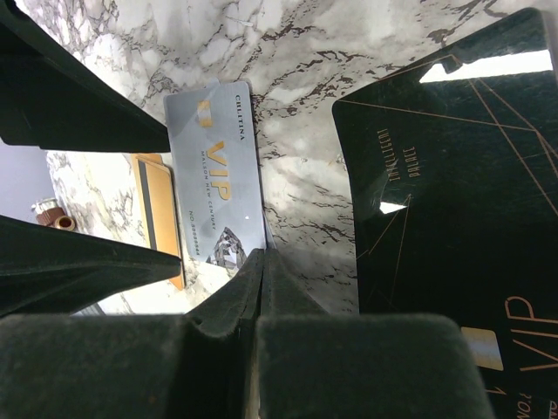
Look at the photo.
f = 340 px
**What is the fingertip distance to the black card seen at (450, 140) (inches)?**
3.5

